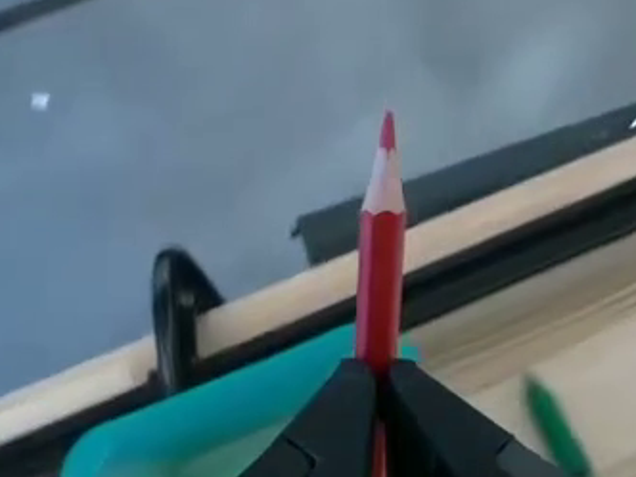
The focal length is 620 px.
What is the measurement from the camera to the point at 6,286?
121.3 cm

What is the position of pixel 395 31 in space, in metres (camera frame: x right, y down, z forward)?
(0.173, -0.458, 1.413)

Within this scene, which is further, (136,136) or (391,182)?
(136,136)

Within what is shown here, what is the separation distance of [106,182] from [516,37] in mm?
930

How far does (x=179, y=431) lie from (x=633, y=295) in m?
0.205

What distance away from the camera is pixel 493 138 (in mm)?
1259

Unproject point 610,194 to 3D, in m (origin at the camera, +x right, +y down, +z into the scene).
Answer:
(0.137, -0.021, 0.290)

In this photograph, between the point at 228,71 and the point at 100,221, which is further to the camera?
the point at 228,71

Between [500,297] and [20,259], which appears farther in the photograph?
[20,259]

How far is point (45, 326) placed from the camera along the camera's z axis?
1.161m

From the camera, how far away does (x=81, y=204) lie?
4.208 ft

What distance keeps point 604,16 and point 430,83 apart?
42.3 cm

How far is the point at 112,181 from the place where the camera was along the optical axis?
1.300 meters

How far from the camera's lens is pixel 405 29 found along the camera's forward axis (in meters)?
1.410

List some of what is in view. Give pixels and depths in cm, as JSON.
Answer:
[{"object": "green bin", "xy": [179, 451], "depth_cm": 24.7}, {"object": "red pencil", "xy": [376, 248], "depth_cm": 9.4}]

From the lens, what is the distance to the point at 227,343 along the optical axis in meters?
0.277

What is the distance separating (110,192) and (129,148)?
0.110m

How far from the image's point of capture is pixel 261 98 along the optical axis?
1361 millimetres
